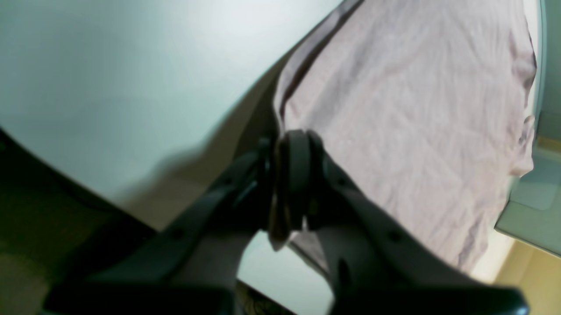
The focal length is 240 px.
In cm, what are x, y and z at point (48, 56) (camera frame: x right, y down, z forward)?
(-7.9, -3.5, 7.8)

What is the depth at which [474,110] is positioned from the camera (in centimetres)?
29.5

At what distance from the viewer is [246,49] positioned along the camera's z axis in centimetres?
11.7

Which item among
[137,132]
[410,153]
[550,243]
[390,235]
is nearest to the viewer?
[390,235]

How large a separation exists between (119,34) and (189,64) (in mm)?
26

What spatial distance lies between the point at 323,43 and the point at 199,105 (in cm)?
8.3

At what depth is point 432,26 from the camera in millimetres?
202

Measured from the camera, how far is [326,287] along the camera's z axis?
0.205 m

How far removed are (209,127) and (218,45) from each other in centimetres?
3.8

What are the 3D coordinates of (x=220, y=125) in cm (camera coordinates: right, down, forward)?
(-3.2, -1.7, 11.9)

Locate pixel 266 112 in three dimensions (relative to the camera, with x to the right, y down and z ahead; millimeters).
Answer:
(-11, -27, 132)

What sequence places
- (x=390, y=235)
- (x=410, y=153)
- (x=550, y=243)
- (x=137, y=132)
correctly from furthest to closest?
(x=550, y=243), (x=410, y=153), (x=137, y=132), (x=390, y=235)

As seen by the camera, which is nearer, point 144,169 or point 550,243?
point 144,169

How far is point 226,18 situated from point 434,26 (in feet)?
0.622

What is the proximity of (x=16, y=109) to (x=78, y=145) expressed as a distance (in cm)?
2.0

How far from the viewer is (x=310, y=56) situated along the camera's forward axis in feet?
0.456

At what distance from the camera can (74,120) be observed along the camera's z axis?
0.086 metres

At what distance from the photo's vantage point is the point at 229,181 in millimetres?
87

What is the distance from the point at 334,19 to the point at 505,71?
0.342 meters

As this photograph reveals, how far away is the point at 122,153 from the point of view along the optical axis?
98 millimetres

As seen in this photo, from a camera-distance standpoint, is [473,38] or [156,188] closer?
[156,188]

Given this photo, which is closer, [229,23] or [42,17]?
[42,17]

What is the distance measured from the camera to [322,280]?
0.200 meters
